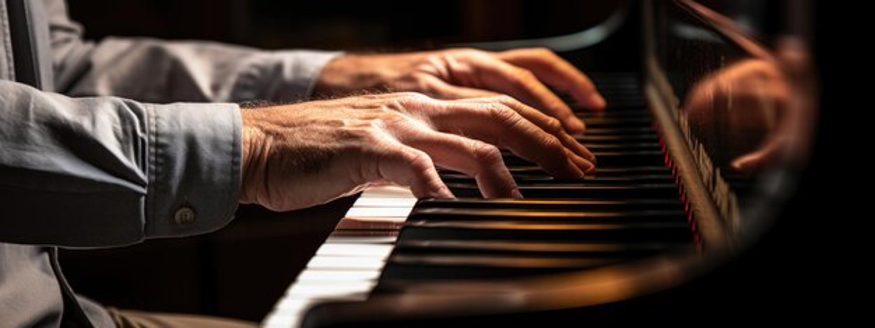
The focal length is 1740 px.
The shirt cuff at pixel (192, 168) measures 2.2 inches across.
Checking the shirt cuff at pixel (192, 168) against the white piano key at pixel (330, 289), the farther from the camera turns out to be the shirt cuff.
